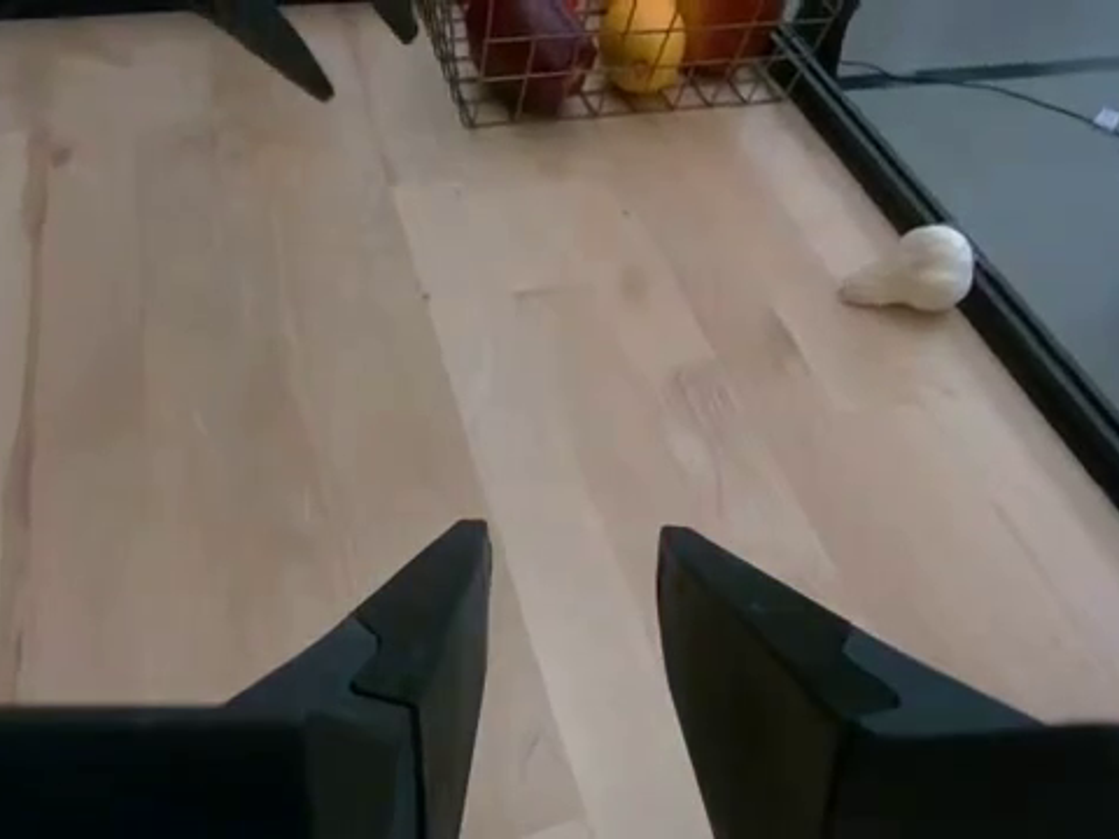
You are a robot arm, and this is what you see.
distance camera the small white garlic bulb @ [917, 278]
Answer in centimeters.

About 40.4 cm

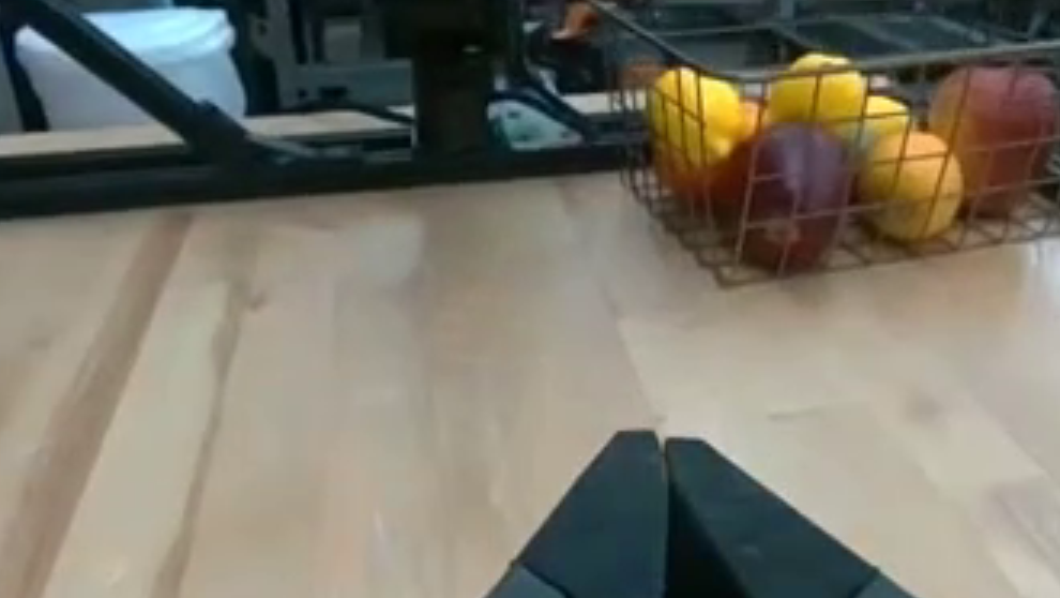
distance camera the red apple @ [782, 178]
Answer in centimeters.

About 57.1 cm

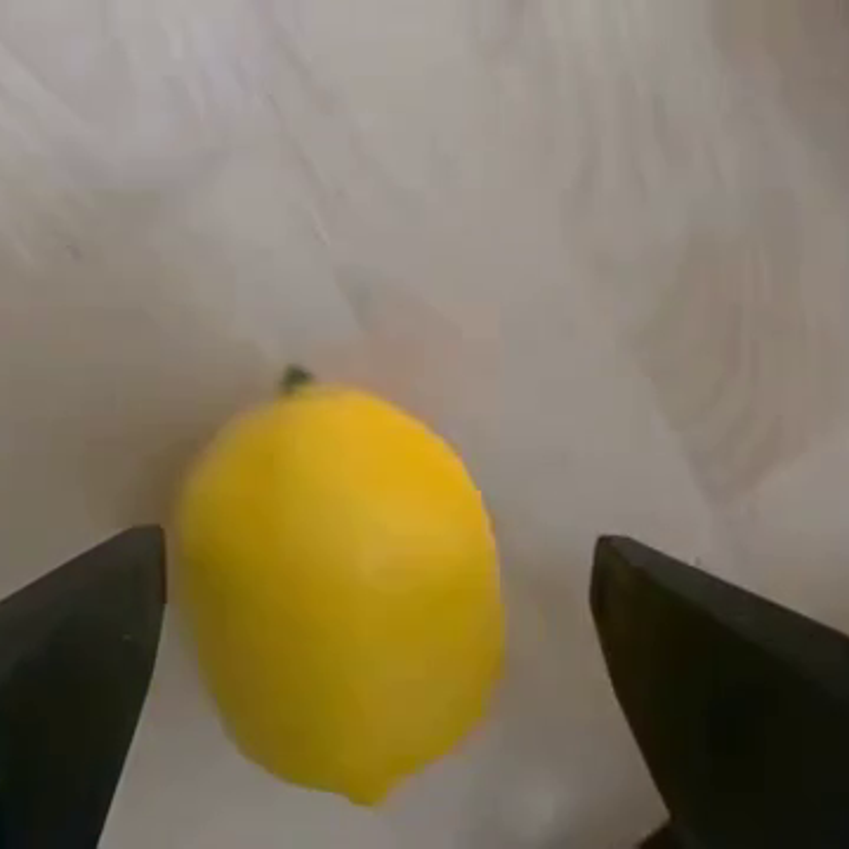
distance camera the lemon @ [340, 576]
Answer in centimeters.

About 11.4 cm

